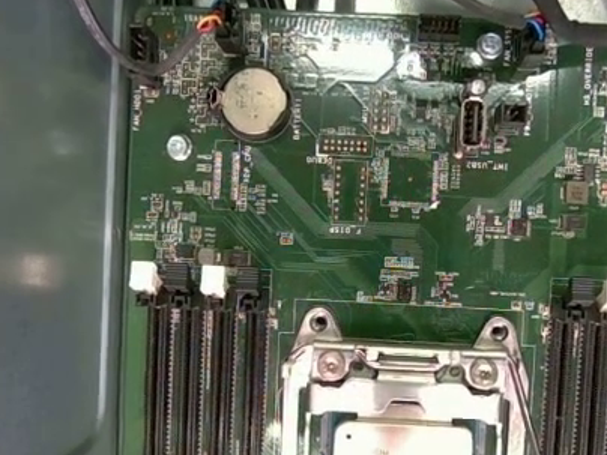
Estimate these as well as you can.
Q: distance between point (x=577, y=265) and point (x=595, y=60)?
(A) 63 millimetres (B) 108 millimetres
(A) 63 millimetres
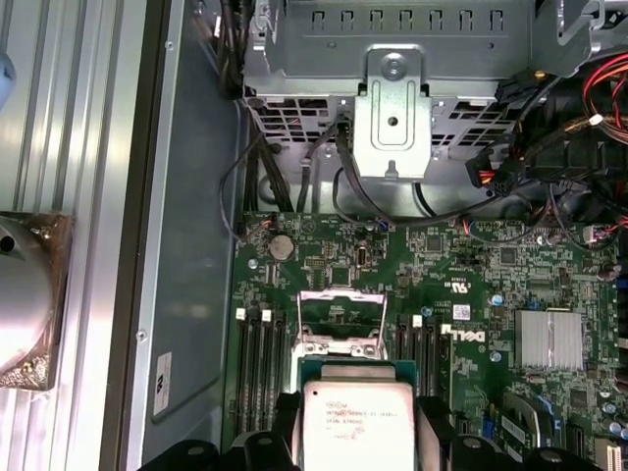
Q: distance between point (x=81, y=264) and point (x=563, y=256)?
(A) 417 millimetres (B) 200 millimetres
(A) 417 millimetres
